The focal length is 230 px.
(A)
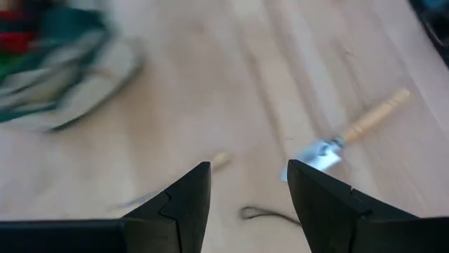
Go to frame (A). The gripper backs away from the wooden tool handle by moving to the left.
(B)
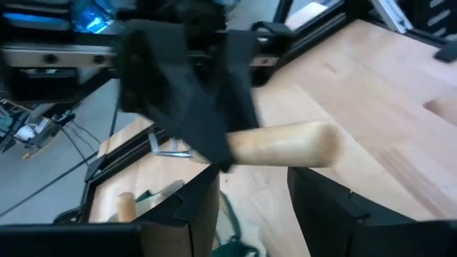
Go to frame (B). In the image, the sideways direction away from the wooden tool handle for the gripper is left.
